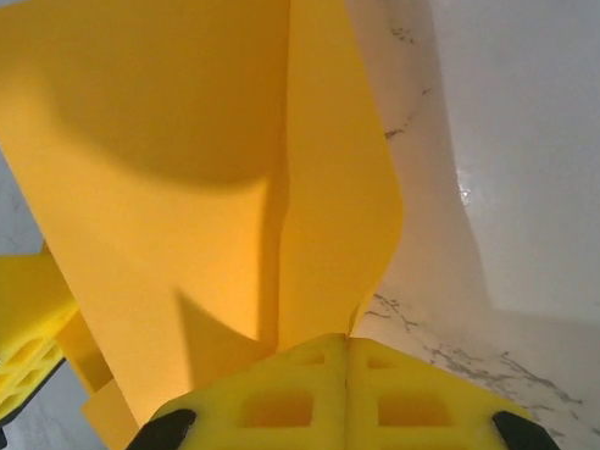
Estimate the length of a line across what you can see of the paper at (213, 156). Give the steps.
True size ≈ 7.6 cm
Endpoints: (39, 225), (370, 96)
Size in the image = √((370 − 39)² + (225 − 96)²) = 355 px
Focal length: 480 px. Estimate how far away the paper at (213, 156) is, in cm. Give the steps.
Depth = focal length × true size / size in the image = 480 × 7.6 / 355 = 10.3 cm
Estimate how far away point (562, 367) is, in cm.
8.4
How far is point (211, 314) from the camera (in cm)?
11.7
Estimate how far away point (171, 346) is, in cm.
11.5
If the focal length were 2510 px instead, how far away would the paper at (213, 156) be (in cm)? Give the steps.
Depth = focal length × true size / size in the image = 2510 × 7.6 / 355 = 53.7 cm
